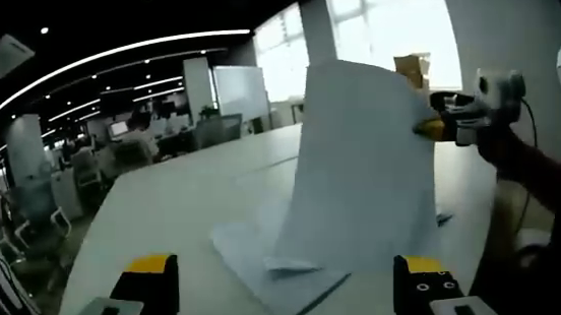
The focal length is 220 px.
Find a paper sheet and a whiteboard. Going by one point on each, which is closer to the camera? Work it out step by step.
Paper sheet: pixel (362, 208), depth ~ 25.8 cm
Whiteboard: pixel (238, 83), depth ~ 213.0 cm
Comparison: 25.8 < 213.0
Closer: paper sheet
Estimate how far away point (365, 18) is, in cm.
226.3
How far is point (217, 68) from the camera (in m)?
1.833
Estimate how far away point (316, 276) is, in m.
0.217
